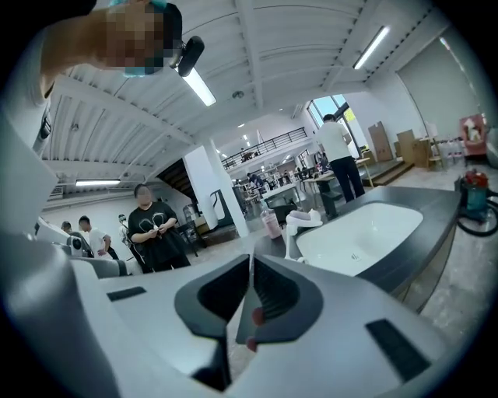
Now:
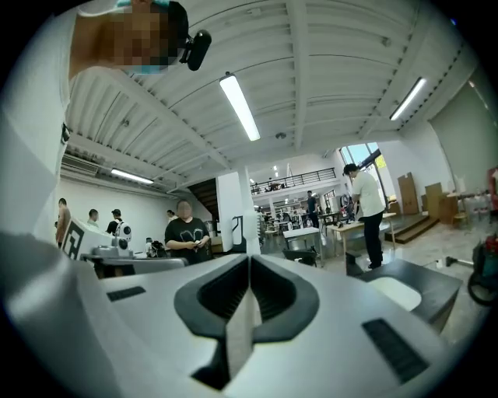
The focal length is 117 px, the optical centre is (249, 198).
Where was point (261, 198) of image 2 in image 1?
[237, 170]
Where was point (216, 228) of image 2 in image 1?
[197, 209]
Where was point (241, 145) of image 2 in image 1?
[199, 115]
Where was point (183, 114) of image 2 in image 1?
[130, 97]
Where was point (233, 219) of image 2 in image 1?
[211, 195]
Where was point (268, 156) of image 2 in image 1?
[231, 122]
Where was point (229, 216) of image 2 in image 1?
[207, 194]
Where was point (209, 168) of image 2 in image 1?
[173, 148]
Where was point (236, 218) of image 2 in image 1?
[214, 193]
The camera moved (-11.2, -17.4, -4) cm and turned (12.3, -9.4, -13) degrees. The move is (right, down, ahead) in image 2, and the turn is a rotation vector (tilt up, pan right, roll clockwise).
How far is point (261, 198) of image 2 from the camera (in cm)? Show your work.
In image 1: (237, 170)
Lens distortion: small
Without the rotation = (237, 170) rotated by (-12.3, 9.4, 13) degrees = (260, 196)
Disparity in y = 196 − 198 = -2 px, too small to triangulate
Depth ≈ 459.5 cm
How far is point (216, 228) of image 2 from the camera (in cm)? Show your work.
In image 1: (197, 209)
Lens distortion: small
Without the rotation = (197, 209) rotated by (-12.3, 9.4, 13) degrees = (213, 224)
Disparity in y = 224 − 228 = -4 px, too small to triangulate
Depth ≈ 426.9 cm
